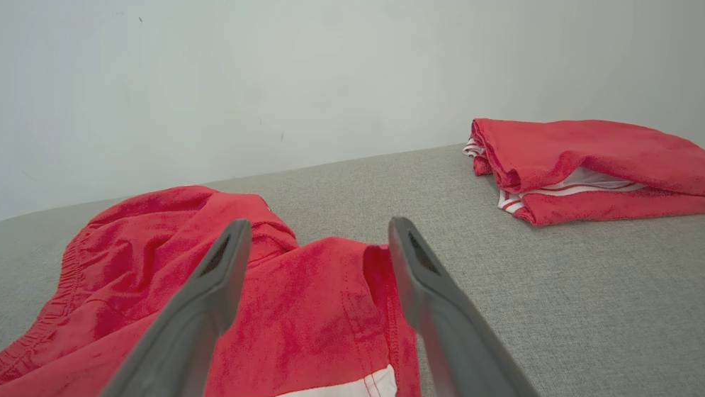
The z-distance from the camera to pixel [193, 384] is 64 mm.
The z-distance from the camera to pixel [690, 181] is 281 mm.
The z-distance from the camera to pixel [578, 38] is 579 mm.
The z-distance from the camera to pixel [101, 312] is 235 mm.
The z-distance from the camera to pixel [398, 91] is 618 mm.
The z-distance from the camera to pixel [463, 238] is 286 mm.
